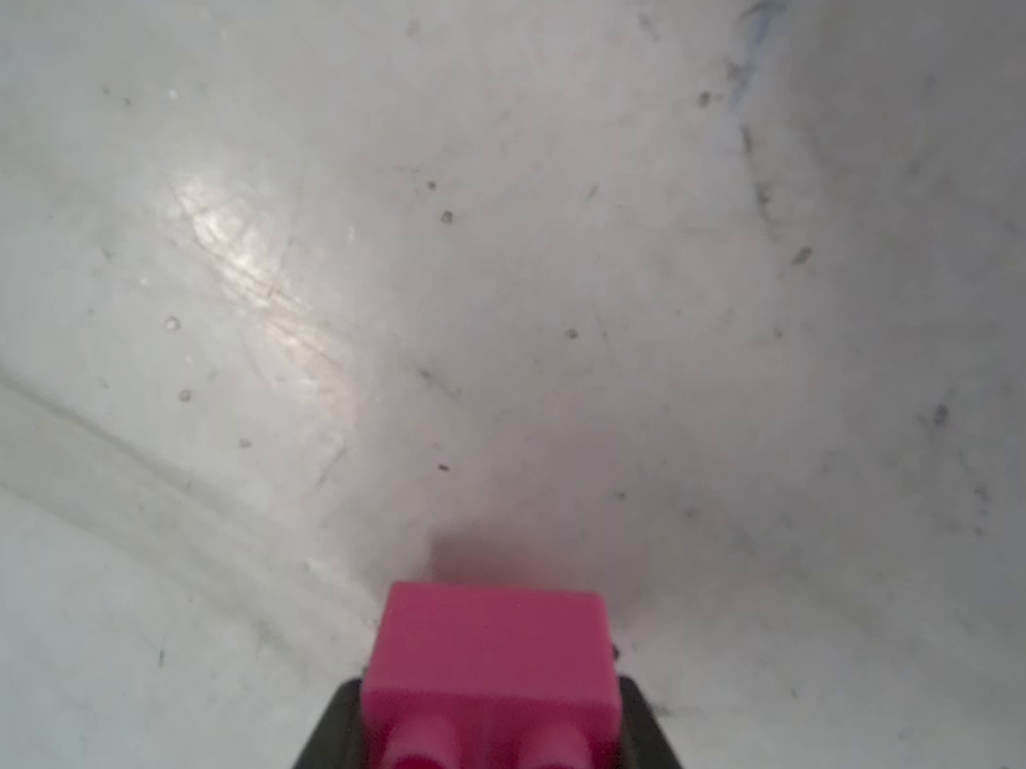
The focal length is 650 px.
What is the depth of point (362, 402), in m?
0.096
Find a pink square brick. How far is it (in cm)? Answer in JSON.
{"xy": [490, 704], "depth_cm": 7.7}
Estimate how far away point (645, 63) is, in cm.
8.2
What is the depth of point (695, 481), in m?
0.098
